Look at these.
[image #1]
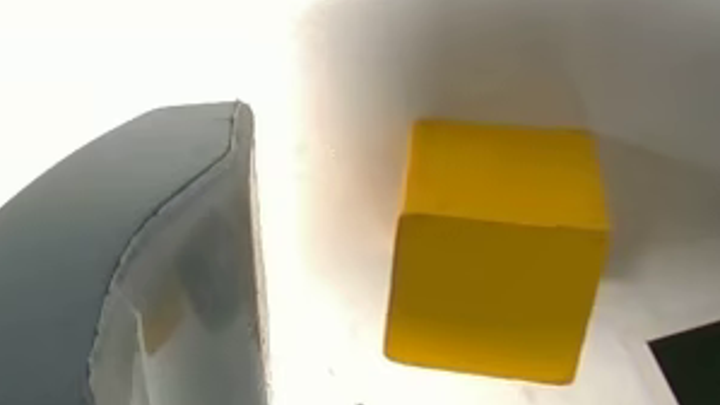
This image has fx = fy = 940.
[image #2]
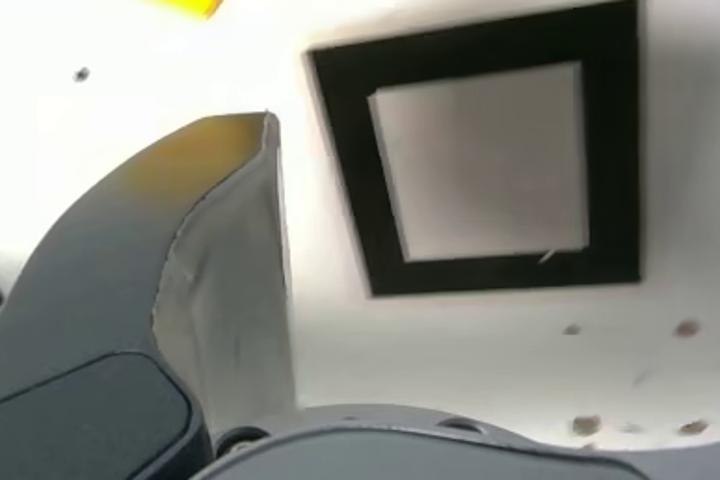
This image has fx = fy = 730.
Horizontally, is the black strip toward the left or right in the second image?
right
